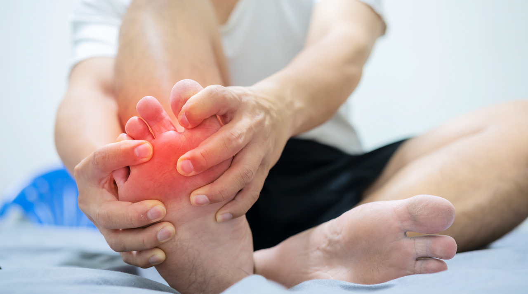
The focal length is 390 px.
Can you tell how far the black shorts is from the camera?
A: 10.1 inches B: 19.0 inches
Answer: B
